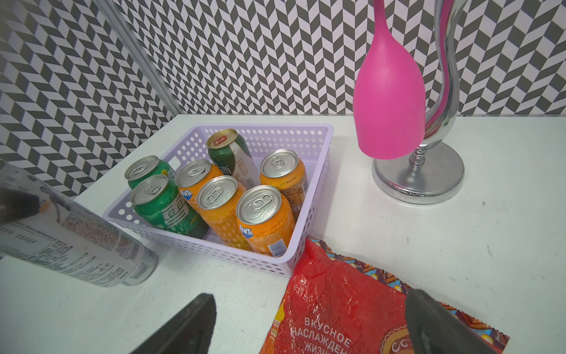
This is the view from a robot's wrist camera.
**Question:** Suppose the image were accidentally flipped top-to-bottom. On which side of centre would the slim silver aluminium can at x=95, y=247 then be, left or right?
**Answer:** left

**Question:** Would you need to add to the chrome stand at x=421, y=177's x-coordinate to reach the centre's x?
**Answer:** no

